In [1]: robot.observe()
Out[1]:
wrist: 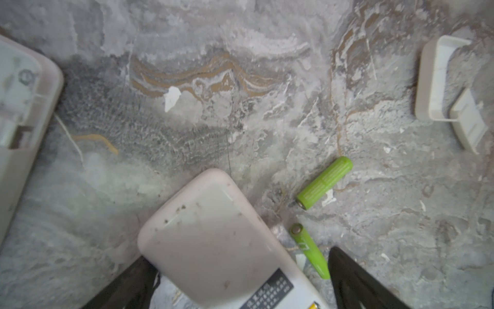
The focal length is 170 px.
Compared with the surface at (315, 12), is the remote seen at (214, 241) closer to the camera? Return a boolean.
true
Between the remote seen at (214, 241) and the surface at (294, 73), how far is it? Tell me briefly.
Roughly 0.102 metres in a straight line.
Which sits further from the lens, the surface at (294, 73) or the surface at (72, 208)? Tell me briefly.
The surface at (294, 73) is farther.
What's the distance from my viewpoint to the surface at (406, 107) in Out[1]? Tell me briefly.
Close to 0.136 metres.
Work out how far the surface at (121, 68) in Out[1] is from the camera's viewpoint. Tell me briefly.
The depth is 0.085 metres.
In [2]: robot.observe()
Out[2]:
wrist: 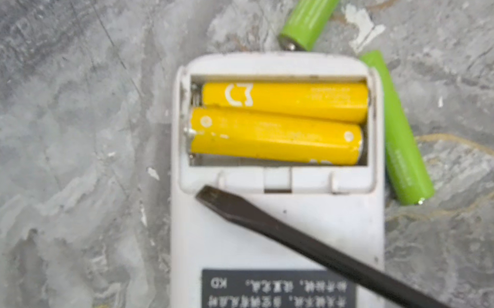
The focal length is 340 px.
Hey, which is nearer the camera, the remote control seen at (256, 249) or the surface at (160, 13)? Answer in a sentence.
The remote control seen at (256, 249) is closer to the camera.
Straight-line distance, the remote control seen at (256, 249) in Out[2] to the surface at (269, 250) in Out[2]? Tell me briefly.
About 0.003 metres.
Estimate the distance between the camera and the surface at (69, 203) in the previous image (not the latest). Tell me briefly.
I'd say 0.085 metres.
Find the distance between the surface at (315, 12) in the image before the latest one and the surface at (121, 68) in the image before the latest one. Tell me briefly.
0.116 metres
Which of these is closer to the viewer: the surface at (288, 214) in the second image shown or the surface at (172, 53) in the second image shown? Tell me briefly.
That's the surface at (288, 214) in the second image shown.
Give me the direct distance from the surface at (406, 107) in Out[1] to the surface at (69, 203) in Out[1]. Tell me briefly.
~0.228 metres
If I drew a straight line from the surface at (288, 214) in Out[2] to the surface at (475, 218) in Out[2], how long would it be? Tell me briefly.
Roughly 0.065 metres in a straight line.
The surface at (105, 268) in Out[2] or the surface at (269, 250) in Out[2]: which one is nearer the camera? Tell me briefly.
The surface at (269, 250) in Out[2] is closer.
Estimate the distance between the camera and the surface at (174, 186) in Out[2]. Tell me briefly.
0.086 metres, roughly.
